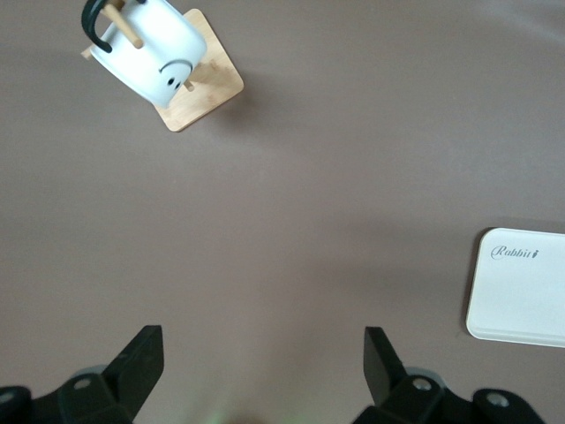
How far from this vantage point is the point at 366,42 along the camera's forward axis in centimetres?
60.1

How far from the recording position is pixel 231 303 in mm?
671

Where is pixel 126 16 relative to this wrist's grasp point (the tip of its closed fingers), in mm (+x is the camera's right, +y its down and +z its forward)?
(-141, -253, 160)

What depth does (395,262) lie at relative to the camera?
2.141ft

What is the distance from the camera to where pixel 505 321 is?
659 mm

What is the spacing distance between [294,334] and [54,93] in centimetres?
64.1

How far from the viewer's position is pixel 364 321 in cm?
66.9

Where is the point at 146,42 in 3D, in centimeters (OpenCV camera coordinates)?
(-13.3, -16.5, 32.4)

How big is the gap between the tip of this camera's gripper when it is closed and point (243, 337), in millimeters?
551

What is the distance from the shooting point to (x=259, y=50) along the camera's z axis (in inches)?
23.90

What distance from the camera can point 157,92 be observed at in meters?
0.350

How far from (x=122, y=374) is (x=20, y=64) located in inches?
29.05

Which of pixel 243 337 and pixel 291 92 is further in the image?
pixel 243 337

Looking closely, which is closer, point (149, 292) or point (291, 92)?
point (291, 92)

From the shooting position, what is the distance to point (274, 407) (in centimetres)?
69.8

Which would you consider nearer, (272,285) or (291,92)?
(291,92)

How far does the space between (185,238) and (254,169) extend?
0.617ft

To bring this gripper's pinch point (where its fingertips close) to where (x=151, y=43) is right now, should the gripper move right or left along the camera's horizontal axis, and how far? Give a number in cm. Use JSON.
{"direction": "left", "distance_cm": 11.8}

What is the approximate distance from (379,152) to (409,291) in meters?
0.274

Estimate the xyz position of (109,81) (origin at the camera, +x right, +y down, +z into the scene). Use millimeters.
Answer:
(-322, -245, 620)

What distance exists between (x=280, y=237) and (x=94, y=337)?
43.2 centimetres

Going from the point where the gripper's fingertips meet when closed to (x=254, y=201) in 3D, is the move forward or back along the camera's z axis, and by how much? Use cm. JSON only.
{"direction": "forward", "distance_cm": 47.9}

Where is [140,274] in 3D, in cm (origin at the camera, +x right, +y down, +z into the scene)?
(-28.3, 11.4, 66.7)

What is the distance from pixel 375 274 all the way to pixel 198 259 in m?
0.343

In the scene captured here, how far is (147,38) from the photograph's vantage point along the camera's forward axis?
1.061ft
